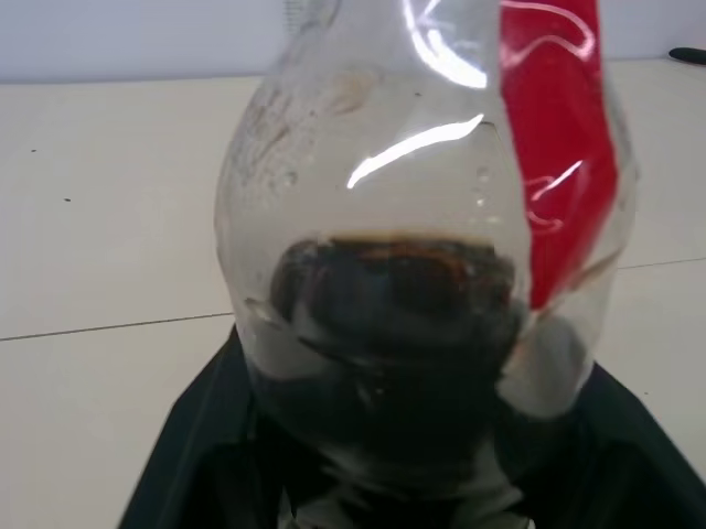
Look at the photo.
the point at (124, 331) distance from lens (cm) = 20.0
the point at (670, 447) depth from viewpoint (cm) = 7.1
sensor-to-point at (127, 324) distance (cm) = 20.4
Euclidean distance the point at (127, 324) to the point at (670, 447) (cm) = 20.8
